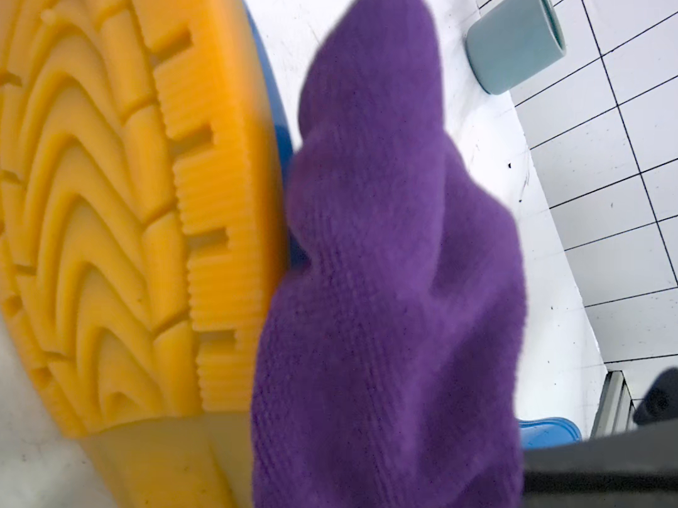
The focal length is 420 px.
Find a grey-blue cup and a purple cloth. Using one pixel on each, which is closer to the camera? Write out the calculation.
Grey-blue cup: at (513, 42), depth: about 41.3 cm
Purple cloth: at (374, 233), depth: about 5.9 cm
Compare the depths: 5.9 < 41.3
Closer to the camera: purple cloth
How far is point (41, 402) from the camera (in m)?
0.110
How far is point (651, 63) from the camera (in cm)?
49.7
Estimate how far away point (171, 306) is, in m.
0.078
